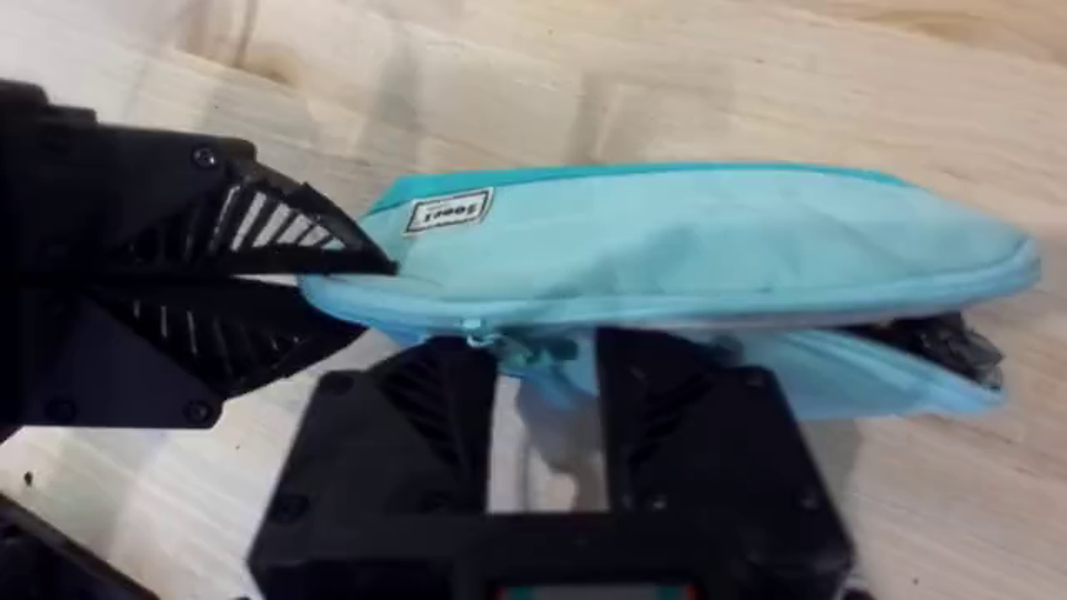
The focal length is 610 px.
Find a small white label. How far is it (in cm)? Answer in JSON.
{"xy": [445, 210], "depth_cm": 23.1}
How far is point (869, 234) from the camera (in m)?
0.17
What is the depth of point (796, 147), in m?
0.24
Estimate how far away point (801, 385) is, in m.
0.19
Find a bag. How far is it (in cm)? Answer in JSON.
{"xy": [746, 257], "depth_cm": 19.1}
